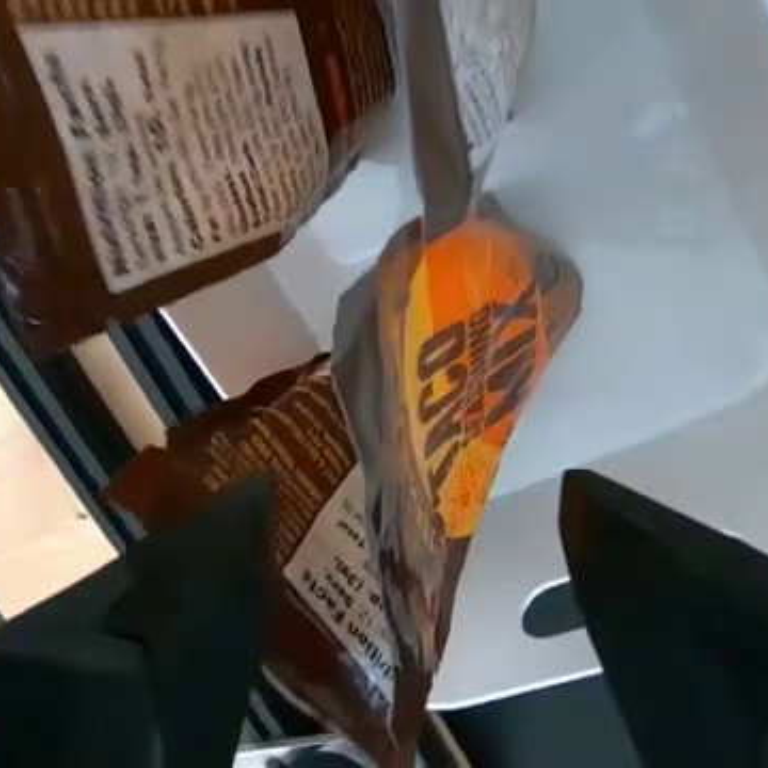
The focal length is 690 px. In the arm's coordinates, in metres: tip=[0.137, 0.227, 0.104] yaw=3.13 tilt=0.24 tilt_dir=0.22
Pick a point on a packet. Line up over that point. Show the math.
Packet: pixel (156, 118)
Going straight down, the gripper lands at: (474, 312)
Gap right in the image ≈ -0.049 m
Gap up in the image ≈ 0.057 m
Image right, in the arm's axes = (cos(yaw), sin(yaw)) = (cos(3.13), sin(3.13)) = (-1.000, 0.012)
Image up, in the arm's axes = (-sin(yaw), cos(yaw)) = (-0.012, -1.000)
Move = gap right × image right + gap up × image up = -0.049 × (-1.000, 0.012) + 0.057 × (-0.012, -1.000) = (0.048, -0.058) m
Goal = tip + move = (0.137, 0.227) + (0.048, -0.058) = (0.185, 0.169) m
Length of the move = √(0.048² + (-0.058)²) = 0.075 m
Lined up to begin with (within 0.02 m)? 0.075 ≥ 0.02, so no
